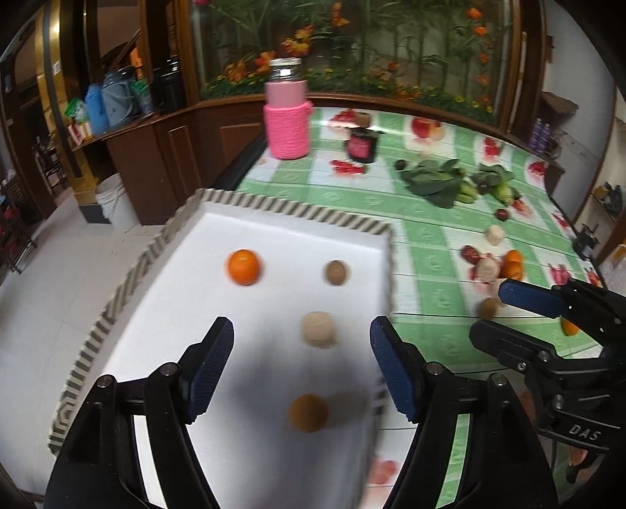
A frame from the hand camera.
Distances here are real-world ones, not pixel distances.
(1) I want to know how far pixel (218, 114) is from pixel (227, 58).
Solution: 337 millimeters
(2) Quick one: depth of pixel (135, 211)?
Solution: 1371 millimeters
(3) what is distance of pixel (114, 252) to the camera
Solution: 1285 millimeters
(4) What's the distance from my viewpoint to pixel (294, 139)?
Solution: 380 millimeters
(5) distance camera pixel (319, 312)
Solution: 184 millimeters
